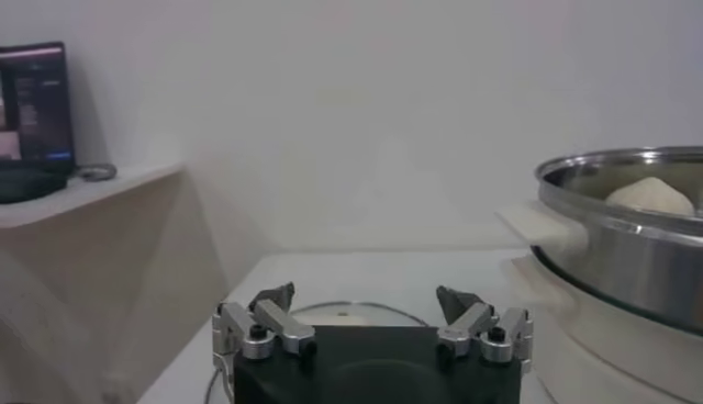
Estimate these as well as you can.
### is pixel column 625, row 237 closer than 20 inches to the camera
Yes.

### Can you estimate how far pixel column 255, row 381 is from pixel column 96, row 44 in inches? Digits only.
32.9

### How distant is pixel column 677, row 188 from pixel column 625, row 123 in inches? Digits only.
10.0

